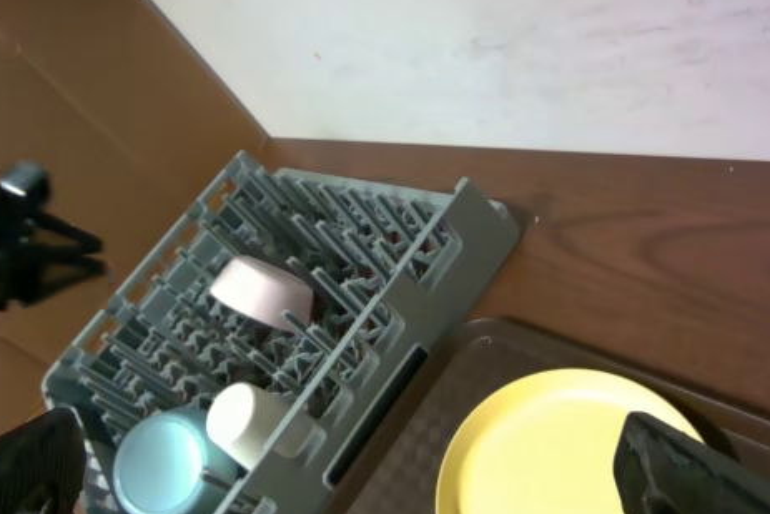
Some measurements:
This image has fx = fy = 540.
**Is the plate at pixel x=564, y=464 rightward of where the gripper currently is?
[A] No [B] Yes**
B

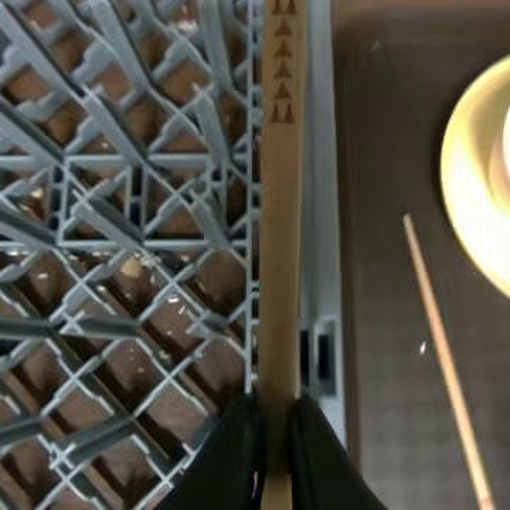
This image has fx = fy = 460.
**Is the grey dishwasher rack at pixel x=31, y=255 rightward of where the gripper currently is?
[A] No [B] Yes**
A

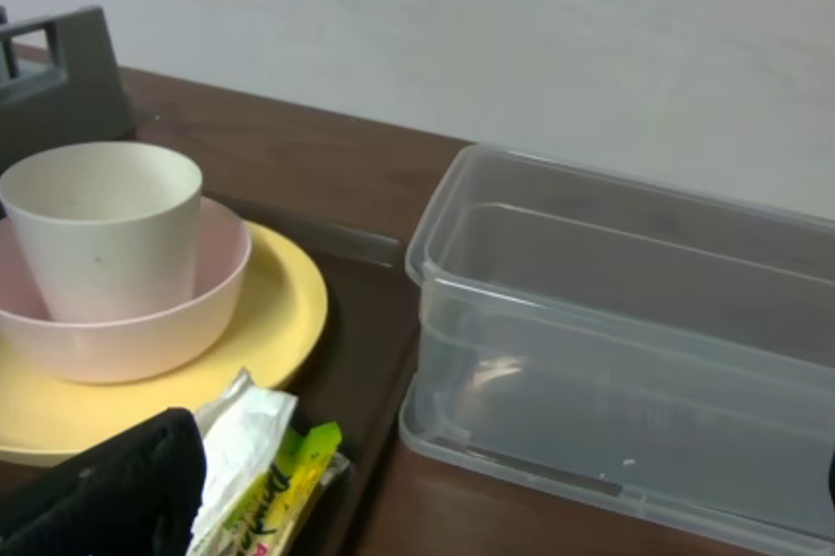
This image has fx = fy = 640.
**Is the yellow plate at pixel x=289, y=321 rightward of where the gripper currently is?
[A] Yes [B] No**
B

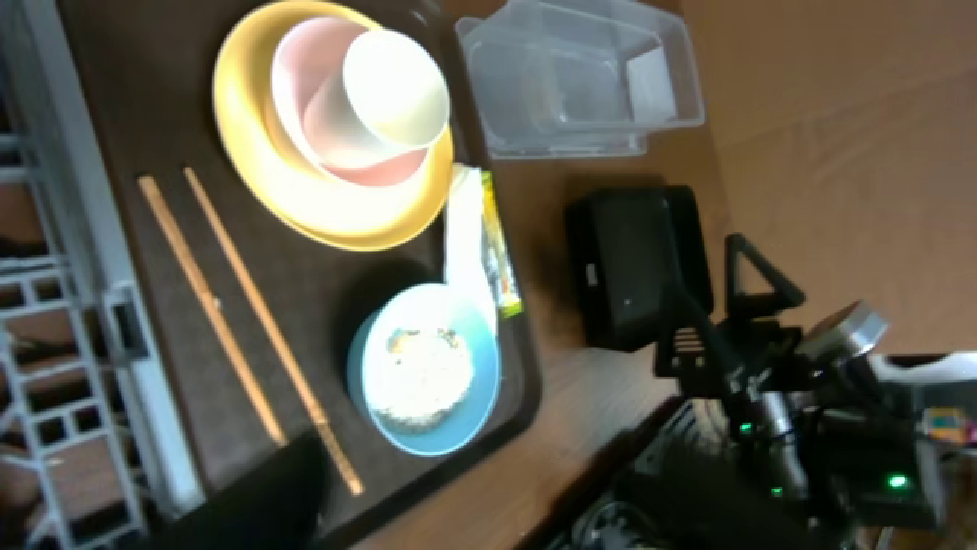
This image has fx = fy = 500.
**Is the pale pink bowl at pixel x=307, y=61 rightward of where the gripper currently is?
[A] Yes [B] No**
B

